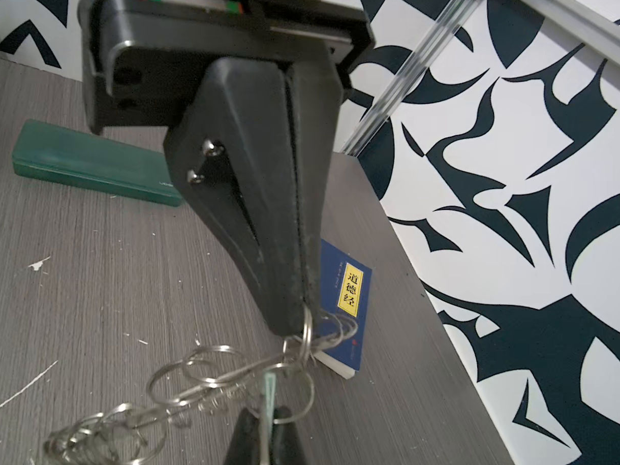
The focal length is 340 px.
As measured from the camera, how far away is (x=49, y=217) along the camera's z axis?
34.5cm

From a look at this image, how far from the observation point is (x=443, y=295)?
68.2 centimetres

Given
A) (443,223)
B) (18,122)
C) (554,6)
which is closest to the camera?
(18,122)

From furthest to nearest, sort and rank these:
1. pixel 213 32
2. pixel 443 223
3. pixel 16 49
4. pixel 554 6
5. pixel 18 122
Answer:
pixel 443 223
pixel 554 6
pixel 16 49
pixel 18 122
pixel 213 32

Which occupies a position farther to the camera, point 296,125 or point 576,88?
point 576,88

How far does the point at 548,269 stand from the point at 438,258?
0.570ft

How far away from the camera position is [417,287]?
66.3cm

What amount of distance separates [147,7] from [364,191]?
706 millimetres

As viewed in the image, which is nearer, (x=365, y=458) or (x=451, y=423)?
(x=365, y=458)

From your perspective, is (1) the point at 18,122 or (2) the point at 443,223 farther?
(2) the point at 443,223

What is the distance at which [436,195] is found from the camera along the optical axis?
0.714m

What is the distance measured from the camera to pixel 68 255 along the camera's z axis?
33.4cm

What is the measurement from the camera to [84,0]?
82 millimetres

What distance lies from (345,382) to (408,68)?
61.9 cm

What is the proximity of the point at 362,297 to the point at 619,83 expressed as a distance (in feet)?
1.434

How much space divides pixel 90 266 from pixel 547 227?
63.4 cm

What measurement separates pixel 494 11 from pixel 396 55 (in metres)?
0.174

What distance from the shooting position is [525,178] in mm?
599

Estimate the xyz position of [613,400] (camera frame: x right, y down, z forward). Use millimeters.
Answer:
(382, 200, 495)

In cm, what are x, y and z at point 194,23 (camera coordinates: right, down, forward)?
(-3.2, -5.3, 8.9)

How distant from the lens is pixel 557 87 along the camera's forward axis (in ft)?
1.888

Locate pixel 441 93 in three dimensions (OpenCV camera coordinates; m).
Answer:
(0.257, -0.261, 0.725)

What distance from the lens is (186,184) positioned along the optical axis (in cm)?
13.3
